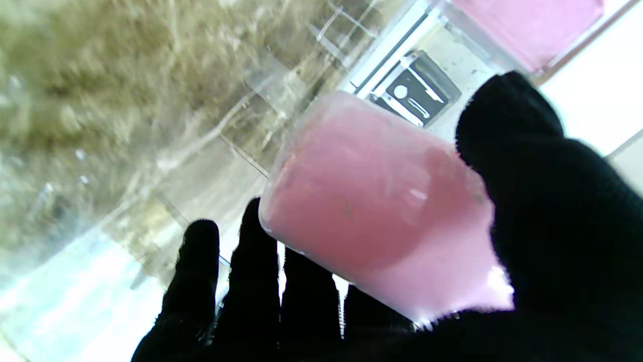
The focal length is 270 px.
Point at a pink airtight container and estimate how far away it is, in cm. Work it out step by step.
Location: (376, 204)
Edges: (361, 289), (447, 143)
Span in the image = sqrt((447 - 361)**2 + (289 - 143)**2) = 169 px
Actual span ~ 5.5 cm
Depth = focal length * actual span / span in the image = 270 * 5.5 / 169 = 8.8 cm
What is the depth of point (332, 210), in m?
0.082
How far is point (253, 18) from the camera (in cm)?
11.2
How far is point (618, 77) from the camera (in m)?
0.382
